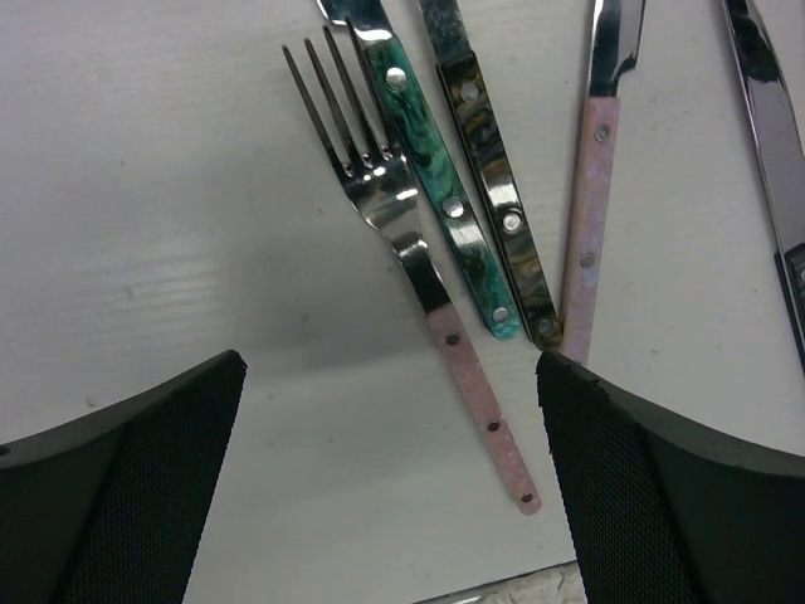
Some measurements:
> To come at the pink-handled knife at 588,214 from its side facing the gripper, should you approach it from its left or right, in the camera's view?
Left.
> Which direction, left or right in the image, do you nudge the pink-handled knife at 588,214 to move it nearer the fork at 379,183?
Left.
